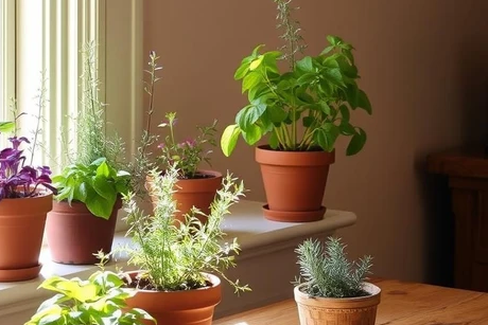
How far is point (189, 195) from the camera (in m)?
2.787
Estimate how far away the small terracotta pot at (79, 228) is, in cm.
251.4
